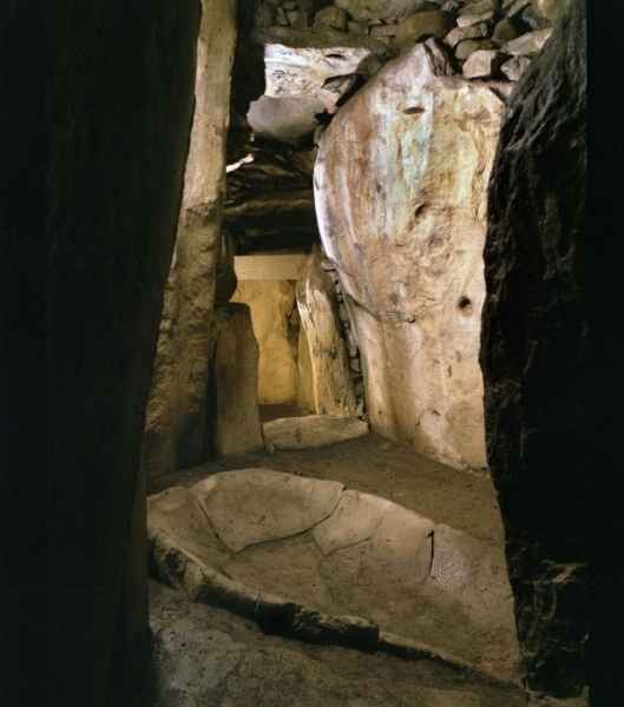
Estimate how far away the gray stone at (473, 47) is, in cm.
355.9
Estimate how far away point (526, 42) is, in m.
3.365
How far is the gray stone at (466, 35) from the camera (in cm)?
359.8
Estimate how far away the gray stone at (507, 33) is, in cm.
349.8
